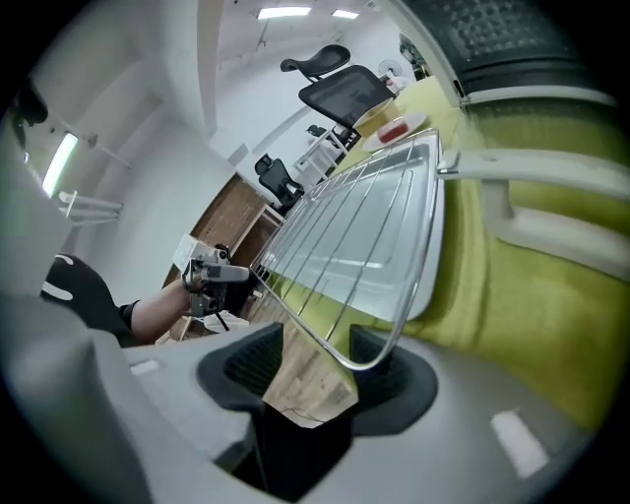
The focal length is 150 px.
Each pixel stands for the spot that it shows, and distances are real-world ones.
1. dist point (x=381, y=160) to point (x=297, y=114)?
Around 3.46 m
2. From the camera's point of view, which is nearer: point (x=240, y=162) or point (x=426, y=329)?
Point (x=426, y=329)
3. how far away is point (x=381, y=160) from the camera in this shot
Around 0.19 m
